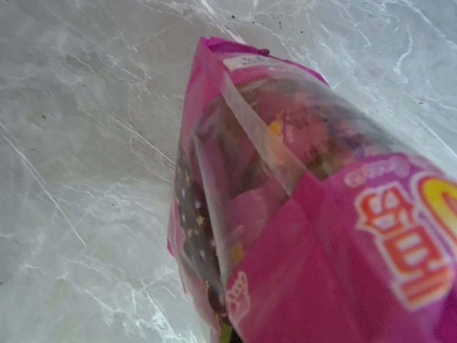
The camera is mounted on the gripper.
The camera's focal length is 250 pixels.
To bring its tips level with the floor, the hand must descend 12.7 centimeters.
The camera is 22.4 centimeters above the floor.
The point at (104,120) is 0.0 centimeters above the floor.
